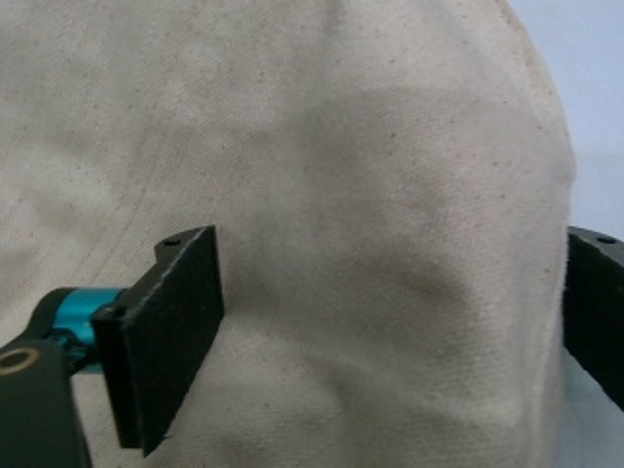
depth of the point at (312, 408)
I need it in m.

approximately 0.077 metres

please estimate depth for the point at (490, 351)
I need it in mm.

approximately 55 millimetres

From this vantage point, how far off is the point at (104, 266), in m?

approximately 0.116 metres

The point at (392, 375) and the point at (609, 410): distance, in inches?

approximately 2.5 inches

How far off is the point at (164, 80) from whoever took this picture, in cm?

approximately 12.4 centimetres

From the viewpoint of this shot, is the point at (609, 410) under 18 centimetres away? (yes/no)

yes

